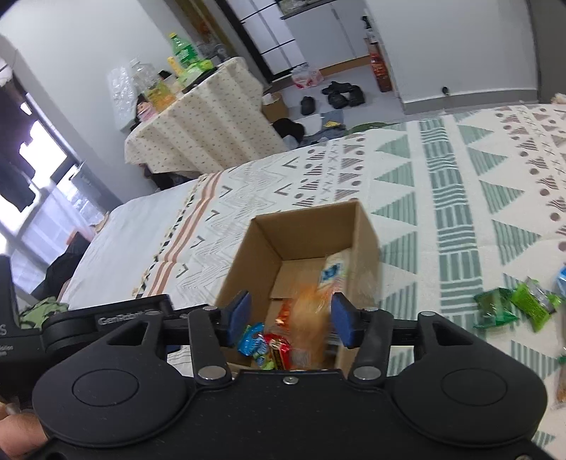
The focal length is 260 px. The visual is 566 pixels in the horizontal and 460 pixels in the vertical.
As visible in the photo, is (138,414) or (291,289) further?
(291,289)

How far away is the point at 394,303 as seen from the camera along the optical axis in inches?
11.22

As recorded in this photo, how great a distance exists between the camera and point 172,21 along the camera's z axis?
1218mm

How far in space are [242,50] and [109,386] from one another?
3.516 meters

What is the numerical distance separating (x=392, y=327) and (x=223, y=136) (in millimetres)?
896

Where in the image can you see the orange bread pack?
(311, 318)

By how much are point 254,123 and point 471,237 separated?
803 millimetres

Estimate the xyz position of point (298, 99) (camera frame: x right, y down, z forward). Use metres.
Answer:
(0.074, -1.173, 2.132)

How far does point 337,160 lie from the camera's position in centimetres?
53.1

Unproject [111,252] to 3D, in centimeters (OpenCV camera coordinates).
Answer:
(-67.5, 7.8, 83.0)

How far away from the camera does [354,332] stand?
88mm

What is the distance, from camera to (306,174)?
0.556 m

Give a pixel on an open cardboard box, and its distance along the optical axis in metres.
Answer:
(308,226), 0.339 metres

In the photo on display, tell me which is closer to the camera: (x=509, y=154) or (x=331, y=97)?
(x=509, y=154)

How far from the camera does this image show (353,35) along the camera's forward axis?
1906mm

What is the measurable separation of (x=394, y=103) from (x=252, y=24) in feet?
7.189

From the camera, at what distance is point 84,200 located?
6.801 ft

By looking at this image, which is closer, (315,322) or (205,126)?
(315,322)

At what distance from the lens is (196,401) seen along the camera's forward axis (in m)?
0.045
